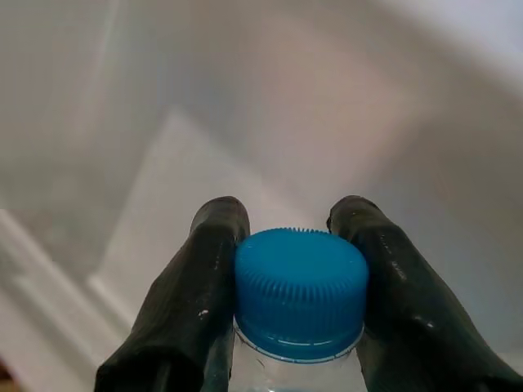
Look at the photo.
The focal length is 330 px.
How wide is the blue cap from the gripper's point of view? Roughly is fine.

Somewhere near 25 mm.

